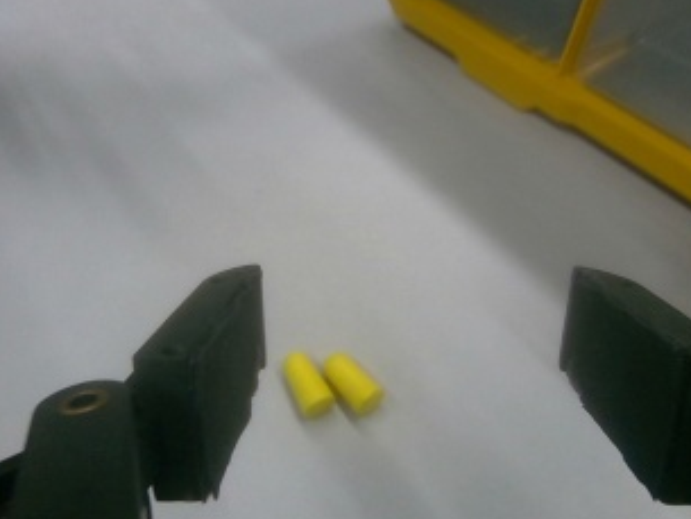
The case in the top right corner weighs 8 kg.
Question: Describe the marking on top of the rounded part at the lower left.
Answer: It has a small brass-coloured ring around a dark hole.

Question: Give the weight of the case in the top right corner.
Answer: 8 kg

Question: What is the distance between the camera and the earplugs located at <331, 384>?
Answer: 0.184m

Question: nearer the camera? the point at <442, 53> or the point at <451, 207>
Answer: The point at <451, 207>

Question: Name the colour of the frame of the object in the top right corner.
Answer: The frame is yellow.

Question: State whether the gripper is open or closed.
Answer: The gripper is open.

